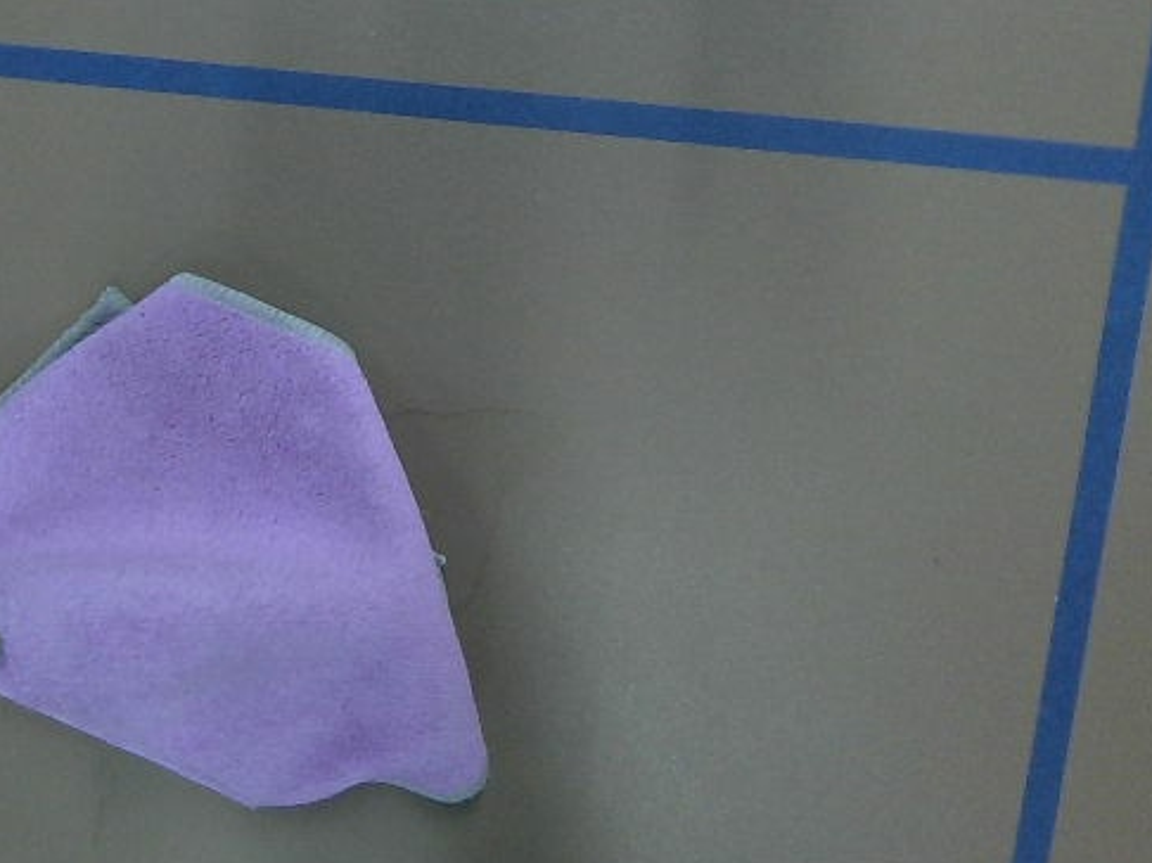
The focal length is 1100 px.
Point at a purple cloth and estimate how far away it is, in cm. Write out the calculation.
Position in the image: (181, 525)
Opposite edges: (90, 335), (283, 804)
Size in pixels = √((283 - 90)² + (804 - 335)²) = 507 px
True size ≈ 15.0 cm
Depth = focal length × true size / size in pixels = 1100 × 15.0 / 507 = 32.5 cm
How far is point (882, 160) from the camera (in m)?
0.32
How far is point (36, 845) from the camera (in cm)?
35.9
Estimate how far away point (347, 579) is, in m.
0.30
